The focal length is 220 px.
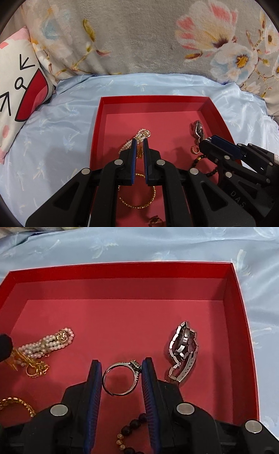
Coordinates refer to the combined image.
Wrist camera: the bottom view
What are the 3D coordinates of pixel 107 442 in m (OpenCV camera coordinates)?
(-0.023, 0.079, 0.161)

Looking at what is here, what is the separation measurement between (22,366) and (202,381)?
17.0 cm

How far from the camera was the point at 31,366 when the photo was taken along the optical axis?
201 millimetres

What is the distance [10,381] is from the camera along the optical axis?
19.8cm

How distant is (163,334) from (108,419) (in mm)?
90

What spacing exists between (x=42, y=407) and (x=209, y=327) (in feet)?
0.550

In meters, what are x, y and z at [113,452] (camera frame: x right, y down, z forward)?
(-0.018, 0.086, 0.156)

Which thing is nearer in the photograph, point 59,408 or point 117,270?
point 59,408

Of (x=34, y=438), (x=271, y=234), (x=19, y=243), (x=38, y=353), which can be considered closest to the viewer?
(x=34, y=438)

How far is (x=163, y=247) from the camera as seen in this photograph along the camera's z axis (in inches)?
9.99

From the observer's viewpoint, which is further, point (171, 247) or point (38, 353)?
point (171, 247)

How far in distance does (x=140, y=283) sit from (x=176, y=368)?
3.58 inches

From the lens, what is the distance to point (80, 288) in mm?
232

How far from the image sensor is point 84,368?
0.199 meters

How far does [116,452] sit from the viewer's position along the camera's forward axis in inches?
6.15

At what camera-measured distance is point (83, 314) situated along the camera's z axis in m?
0.233

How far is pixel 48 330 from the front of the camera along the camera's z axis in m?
0.228
